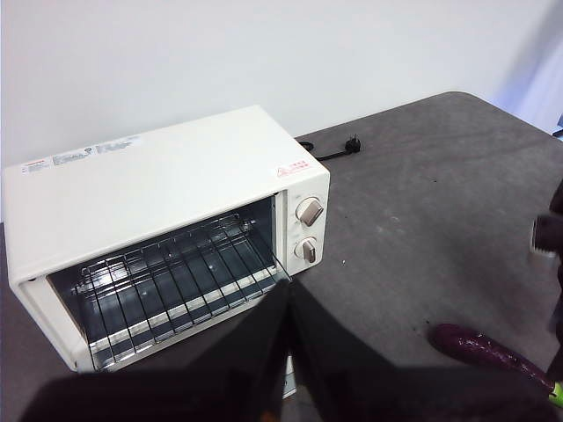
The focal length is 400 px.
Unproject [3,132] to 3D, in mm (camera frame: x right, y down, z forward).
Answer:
(-458, -128, 644)

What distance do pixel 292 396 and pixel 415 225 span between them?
0.380 meters

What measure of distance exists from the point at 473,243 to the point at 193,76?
22.97 inches

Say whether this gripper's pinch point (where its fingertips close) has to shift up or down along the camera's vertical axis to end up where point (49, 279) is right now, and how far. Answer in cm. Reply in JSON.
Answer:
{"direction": "down", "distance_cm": 3.8}

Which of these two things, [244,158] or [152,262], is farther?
[152,262]

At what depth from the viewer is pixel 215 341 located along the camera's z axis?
554 mm

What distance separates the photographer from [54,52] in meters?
0.611

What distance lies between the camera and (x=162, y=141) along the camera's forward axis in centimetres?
55.3

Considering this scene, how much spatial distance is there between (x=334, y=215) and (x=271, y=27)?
14.76 inches

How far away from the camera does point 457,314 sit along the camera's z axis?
587 millimetres

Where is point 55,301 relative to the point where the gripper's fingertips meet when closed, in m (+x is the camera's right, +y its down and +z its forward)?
(-0.239, 0.063, 0.288)

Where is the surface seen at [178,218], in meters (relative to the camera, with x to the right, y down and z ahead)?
(-0.120, 0.008, 0.435)

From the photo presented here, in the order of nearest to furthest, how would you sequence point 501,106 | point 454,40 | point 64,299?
point 64,299 < point 454,40 < point 501,106

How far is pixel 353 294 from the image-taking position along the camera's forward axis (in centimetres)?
61.2

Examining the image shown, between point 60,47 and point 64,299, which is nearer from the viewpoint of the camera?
point 64,299

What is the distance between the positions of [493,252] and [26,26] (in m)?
0.803

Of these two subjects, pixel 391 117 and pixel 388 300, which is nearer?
pixel 388 300

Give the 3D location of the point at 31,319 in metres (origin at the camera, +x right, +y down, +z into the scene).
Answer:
(-0.371, 0.157, 0.579)

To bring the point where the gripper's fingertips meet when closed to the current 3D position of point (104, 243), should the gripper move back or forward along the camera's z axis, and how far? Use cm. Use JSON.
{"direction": "forward", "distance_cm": 28.3}

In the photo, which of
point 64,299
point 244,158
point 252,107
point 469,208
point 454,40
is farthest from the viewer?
point 454,40

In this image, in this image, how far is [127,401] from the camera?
5.2cm

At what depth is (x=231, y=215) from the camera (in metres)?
0.672

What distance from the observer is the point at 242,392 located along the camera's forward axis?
65 mm

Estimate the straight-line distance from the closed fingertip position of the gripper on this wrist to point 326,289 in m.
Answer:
0.507

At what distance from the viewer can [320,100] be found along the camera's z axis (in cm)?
92.7

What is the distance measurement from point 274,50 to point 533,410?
81.7 cm

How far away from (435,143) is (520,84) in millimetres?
598
